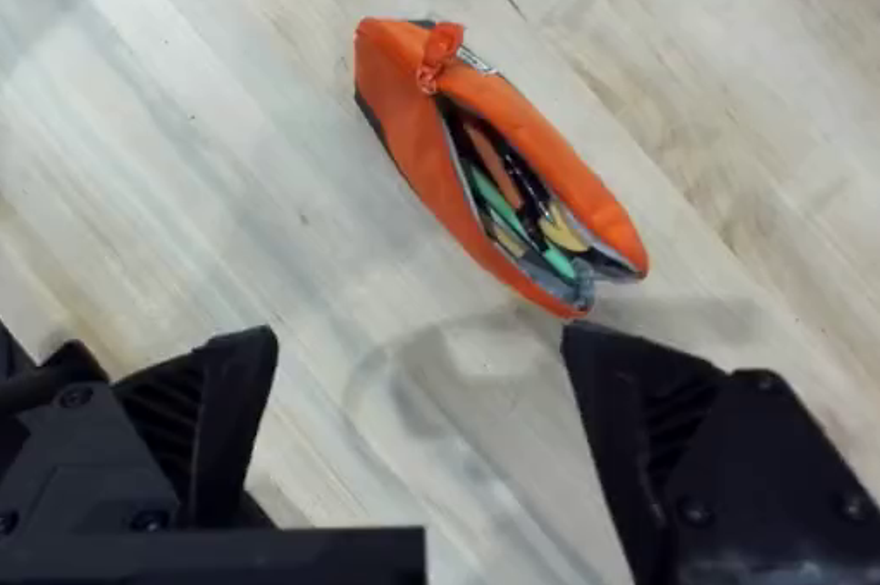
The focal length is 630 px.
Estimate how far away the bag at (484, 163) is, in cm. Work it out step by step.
True size: about 8.8 cm
Opposite edges: (433, 209), (540, 115)
Apparent size = sqrt((540 - 433)^2 + (209 - 115)^2) = 142 px
Depth = focal length * true size / apparent size = 630 * 8.8 / 142 = 39.0 cm
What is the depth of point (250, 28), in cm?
45.9
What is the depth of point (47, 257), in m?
0.488
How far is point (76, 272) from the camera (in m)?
0.486
